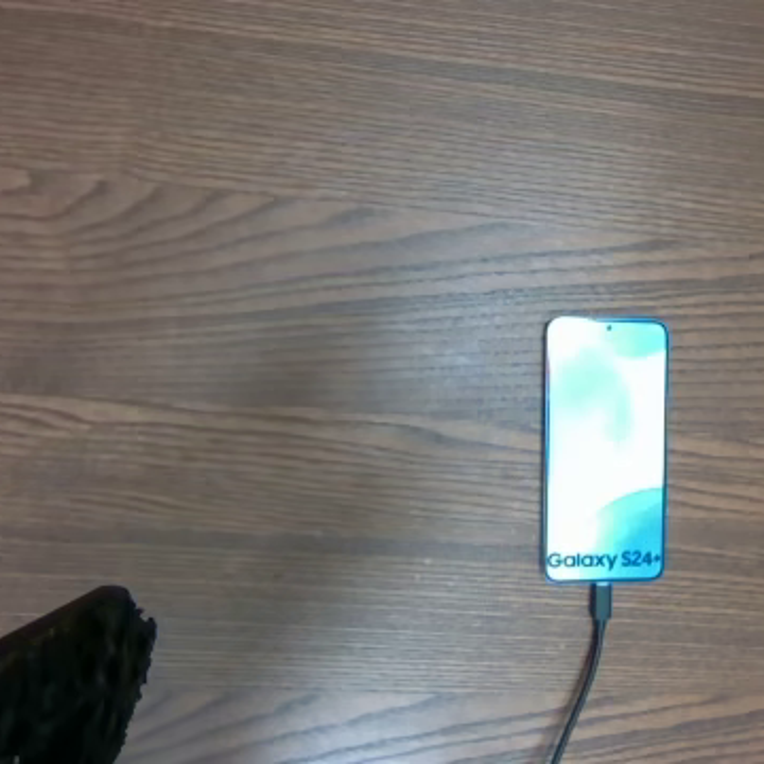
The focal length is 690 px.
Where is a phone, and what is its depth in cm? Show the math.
Position in the image: (608, 353)
Edge pixels: (603, 581), (607, 320)
Apparent size = √((607 − 603)² + (581 − 320)²) = 261 px
Actual size ≈ 15.7 cm
Distance from the camera = focal length × actual size ÷ apparent size = 690 × 15.7 ÷ 261 = 41.5 cm
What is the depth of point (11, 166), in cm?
37.5
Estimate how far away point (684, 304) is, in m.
0.430
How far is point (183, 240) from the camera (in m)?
0.388
